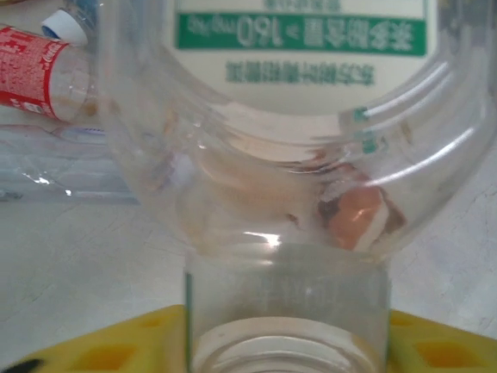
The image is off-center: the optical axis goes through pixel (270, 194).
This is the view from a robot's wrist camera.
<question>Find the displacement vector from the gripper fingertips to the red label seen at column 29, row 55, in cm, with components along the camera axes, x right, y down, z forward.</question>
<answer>(-17.7, -13.7, 15.2)</answer>
